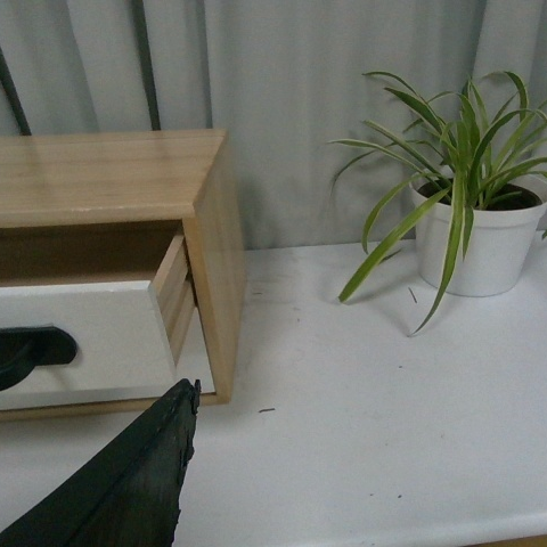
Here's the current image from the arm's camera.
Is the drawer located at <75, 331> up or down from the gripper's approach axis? It's down.
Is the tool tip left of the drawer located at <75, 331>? No
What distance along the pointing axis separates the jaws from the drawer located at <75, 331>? Still 13.5 centimetres.
